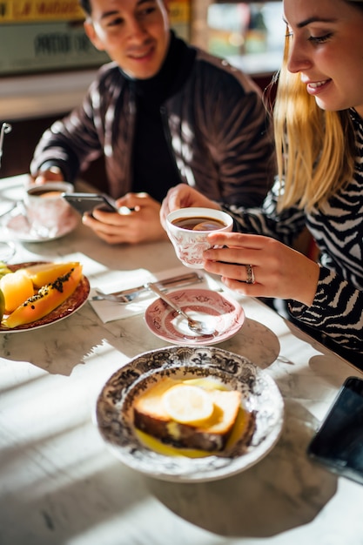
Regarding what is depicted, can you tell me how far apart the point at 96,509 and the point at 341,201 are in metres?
0.99

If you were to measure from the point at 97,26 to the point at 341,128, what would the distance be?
42.0 inches

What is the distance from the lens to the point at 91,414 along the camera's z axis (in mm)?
910

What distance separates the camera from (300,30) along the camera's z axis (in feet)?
3.71

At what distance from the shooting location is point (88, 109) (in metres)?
2.29

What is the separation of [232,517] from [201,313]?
21.0 inches

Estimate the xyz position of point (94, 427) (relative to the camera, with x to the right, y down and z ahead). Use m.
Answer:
(-0.15, 0.27, 0.89)

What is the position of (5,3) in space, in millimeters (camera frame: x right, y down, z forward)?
(-938, -1437, 2779)

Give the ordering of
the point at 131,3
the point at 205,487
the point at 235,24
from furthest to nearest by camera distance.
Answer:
1. the point at 235,24
2. the point at 131,3
3. the point at 205,487

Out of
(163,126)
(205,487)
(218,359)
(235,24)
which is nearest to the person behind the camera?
(205,487)

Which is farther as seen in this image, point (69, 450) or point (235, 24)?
point (235, 24)

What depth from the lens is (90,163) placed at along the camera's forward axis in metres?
3.42

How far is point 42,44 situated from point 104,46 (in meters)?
1.20

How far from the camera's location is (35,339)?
113 cm

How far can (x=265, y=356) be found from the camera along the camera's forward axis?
1059 millimetres

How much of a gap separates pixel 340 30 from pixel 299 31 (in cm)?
9

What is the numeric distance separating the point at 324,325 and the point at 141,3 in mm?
1342

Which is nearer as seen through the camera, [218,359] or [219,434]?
[219,434]

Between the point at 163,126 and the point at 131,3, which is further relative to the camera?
the point at 163,126

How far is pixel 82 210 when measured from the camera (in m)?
1.60

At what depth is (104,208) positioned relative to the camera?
1569 millimetres

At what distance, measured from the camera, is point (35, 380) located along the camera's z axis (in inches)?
39.5

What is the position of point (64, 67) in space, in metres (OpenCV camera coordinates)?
(-0.70, -1.23, 3.12)
